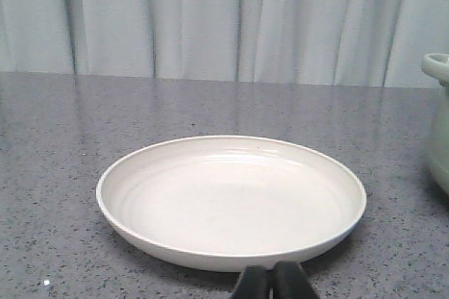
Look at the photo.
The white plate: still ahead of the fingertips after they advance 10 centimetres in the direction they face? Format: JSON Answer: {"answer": true}
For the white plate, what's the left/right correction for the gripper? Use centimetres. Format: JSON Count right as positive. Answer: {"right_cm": -2.5}
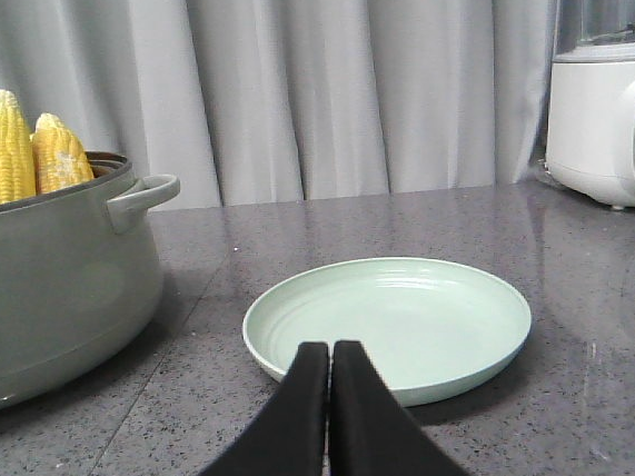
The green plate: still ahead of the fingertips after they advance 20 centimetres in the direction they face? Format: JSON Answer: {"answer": true}
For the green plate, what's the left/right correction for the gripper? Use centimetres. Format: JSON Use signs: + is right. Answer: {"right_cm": 5.1}
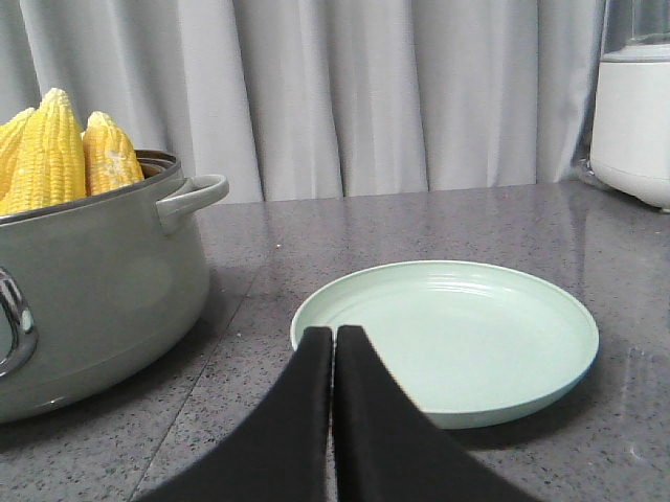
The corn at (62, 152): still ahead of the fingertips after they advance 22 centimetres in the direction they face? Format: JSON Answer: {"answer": true}
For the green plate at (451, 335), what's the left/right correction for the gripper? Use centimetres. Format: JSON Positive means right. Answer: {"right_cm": 8.6}
